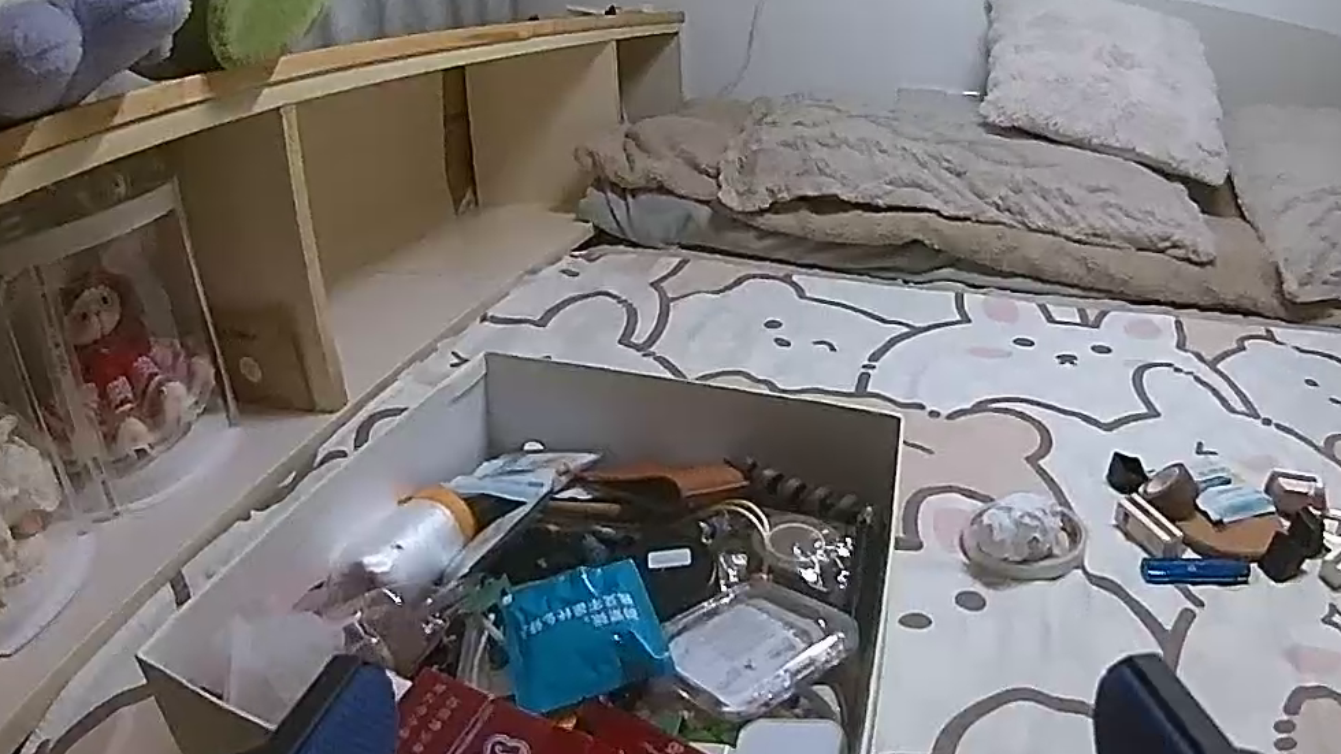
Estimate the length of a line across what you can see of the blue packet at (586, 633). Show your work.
Real size ≈ 6.4 cm
Endpoints: (508, 658), (654, 612)
Size in the image = √((654 - 508)² + (658 - 612)²) = 153 px
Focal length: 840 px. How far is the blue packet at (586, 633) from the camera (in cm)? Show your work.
Distance = focal length · real size / size in the image = 840 · 6.4 / 153 = 35.1 cm
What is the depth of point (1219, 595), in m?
0.488
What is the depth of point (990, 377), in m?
0.799
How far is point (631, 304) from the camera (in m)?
0.903
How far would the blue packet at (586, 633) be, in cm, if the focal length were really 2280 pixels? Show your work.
Distance = focal length · real size / size in the image = 2280 · 6.4 / 153 = 95.4 cm
